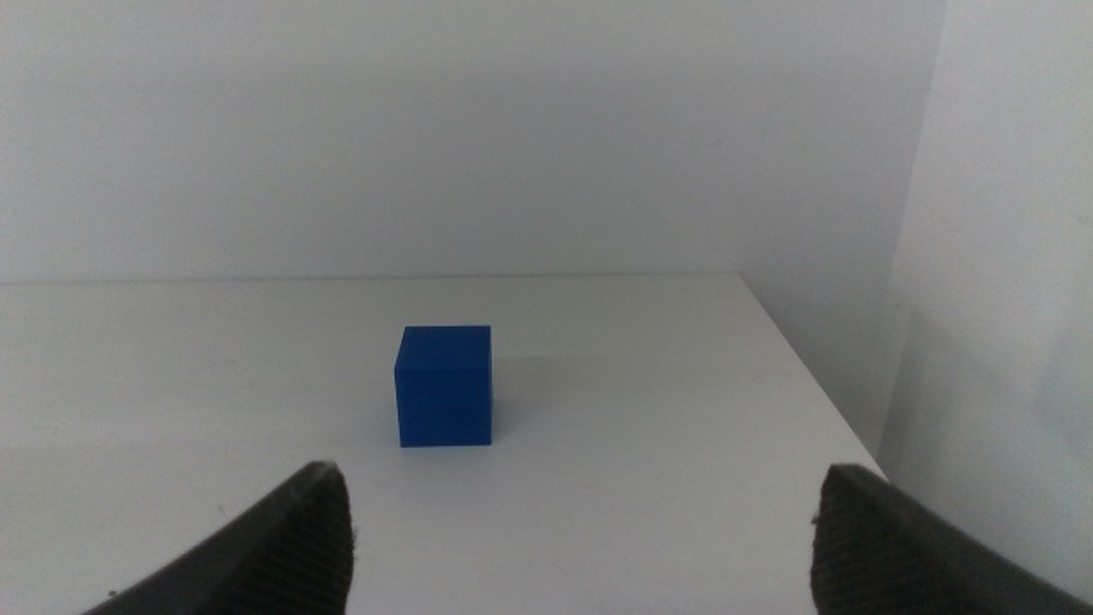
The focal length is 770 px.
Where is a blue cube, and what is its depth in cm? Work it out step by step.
Position in the image: (441, 364)
Opposite edges: (443, 327), (443, 445)
Apparent size = 445 − 327 = 118 px
True size ≈ 6.8 cm
Distance from the camera = focal length × true size / apparent size = 770 × 6.8 / 118 = 44.4 cm
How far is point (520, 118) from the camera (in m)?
0.607
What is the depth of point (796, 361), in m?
0.518
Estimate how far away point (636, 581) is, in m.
0.333
